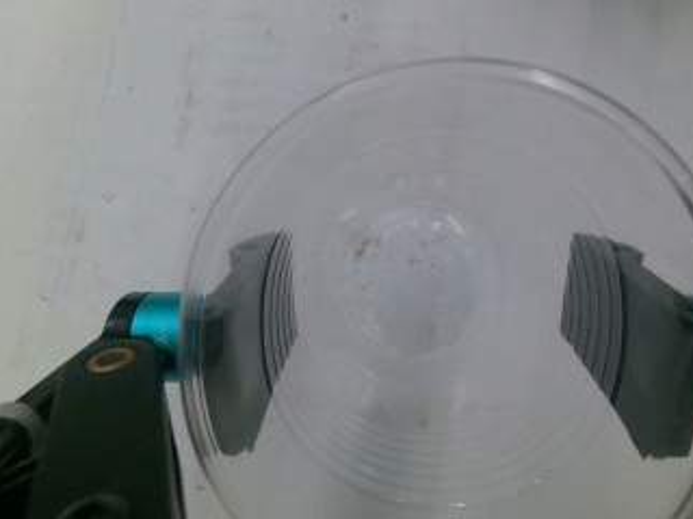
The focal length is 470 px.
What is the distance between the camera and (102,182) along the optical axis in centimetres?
21.3

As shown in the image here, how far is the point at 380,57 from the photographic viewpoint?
214 mm

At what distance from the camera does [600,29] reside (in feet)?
0.681

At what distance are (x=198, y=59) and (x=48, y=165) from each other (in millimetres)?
80

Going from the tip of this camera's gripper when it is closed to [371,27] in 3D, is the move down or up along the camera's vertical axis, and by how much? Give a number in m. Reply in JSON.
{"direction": "up", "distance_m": 0.115}

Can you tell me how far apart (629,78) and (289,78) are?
0.154 m

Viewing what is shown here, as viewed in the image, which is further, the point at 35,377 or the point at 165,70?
the point at 165,70

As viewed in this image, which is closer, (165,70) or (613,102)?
(613,102)

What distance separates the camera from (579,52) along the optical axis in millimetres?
206

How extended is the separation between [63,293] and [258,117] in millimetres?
110

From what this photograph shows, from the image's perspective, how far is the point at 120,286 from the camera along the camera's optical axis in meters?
0.203

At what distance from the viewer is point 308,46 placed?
217 millimetres

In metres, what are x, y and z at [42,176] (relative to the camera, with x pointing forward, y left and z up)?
(0.216, 0.132, 0.036)

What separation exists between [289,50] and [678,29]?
18.1 centimetres

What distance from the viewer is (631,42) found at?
20.5 centimetres

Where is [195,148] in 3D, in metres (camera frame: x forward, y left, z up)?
(0.212, 0.065, 0.049)

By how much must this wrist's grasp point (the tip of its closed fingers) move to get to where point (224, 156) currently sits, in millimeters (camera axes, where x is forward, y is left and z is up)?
(98, 72, 52)

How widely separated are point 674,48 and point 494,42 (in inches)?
3.28

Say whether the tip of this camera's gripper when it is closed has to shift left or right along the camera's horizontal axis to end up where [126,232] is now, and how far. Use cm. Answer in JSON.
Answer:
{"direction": "left", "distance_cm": 11.2}

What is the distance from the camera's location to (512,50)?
209 mm

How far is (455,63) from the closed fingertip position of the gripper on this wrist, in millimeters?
138

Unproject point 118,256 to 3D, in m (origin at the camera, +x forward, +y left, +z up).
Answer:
(0.206, 0.095, 0.001)

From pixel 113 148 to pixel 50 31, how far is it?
68 mm

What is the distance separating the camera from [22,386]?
199 millimetres
